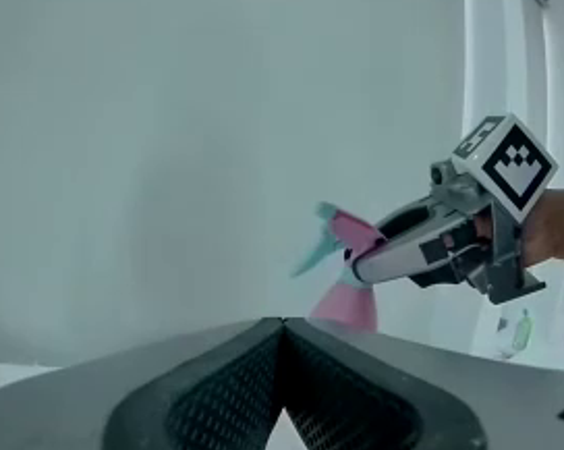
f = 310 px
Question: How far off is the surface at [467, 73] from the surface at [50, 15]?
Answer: Roughly 1344 millimeters

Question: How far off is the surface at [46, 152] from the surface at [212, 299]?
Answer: Roughly 475 millimeters

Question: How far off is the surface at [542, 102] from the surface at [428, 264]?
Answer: Roughly 2005 millimeters

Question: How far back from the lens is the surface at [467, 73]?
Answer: Roughly 1028 millimeters

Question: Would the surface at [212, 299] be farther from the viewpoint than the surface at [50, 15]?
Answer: Yep

